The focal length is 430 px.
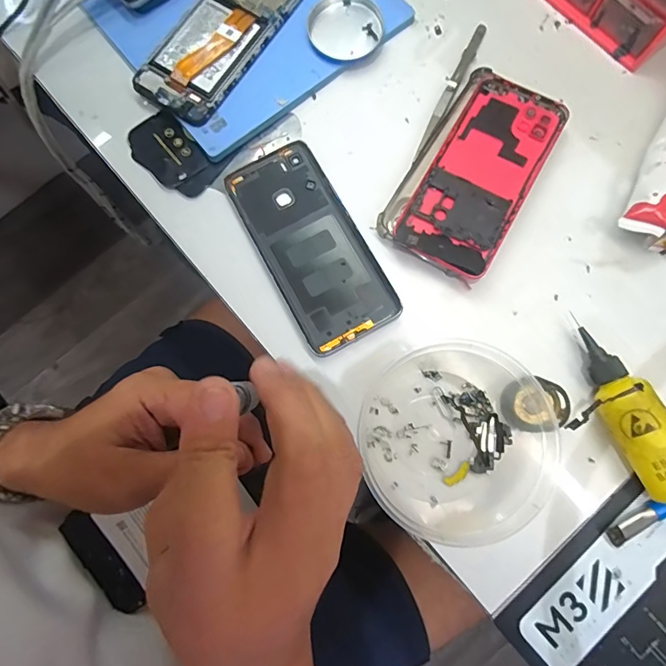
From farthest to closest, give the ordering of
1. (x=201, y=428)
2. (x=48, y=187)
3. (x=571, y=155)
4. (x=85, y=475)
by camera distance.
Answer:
(x=48, y=187)
(x=571, y=155)
(x=85, y=475)
(x=201, y=428)

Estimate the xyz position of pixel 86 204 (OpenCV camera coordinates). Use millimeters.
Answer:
(-642, -334, 1126)

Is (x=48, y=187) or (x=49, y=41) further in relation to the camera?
(x=48, y=187)

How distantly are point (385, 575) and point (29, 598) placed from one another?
0.378m

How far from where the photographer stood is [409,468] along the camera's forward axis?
0.309 meters

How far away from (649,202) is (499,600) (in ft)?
1.009

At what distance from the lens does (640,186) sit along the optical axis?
33.6 cm

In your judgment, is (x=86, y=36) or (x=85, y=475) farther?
(x=86, y=36)

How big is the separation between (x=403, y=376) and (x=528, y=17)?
33.7 cm

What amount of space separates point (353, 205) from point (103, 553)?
0.981 ft

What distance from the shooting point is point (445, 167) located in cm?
33.8

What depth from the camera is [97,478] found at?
24.0 centimetres

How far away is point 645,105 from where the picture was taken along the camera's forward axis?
0.367m

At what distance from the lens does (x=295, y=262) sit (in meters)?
0.338

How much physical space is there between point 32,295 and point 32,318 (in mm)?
84

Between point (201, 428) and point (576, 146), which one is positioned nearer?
point (201, 428)

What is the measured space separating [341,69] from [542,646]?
0.458 m

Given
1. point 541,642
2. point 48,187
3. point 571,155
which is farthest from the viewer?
point 48,187

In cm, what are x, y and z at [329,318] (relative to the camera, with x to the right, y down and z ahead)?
(-0.3, -1.1, 32.8)

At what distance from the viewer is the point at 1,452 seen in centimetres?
25.9

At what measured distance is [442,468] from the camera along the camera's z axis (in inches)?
12.04

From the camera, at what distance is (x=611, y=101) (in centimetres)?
37.0

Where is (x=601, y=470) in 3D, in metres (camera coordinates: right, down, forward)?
(0.194, 0.100, 0.310)
